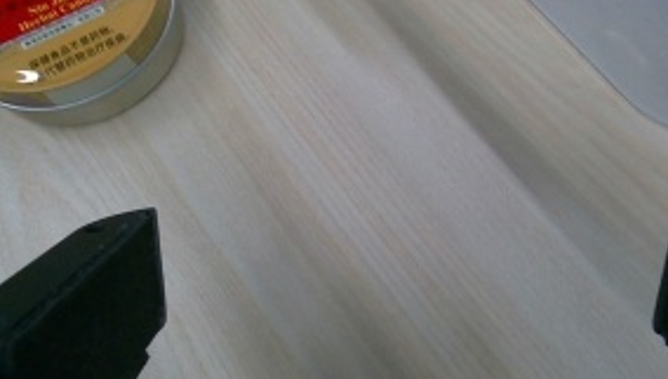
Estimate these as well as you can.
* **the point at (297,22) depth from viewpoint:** 17 cm
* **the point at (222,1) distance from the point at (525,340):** 15 cm
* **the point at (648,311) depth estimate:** 14 cm
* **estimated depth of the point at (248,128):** 16 cm
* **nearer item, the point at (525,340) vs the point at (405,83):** the point at (525,340)
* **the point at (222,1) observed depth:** 18 cm
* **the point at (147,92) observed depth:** 16 cm
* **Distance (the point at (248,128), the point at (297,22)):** 4 cm
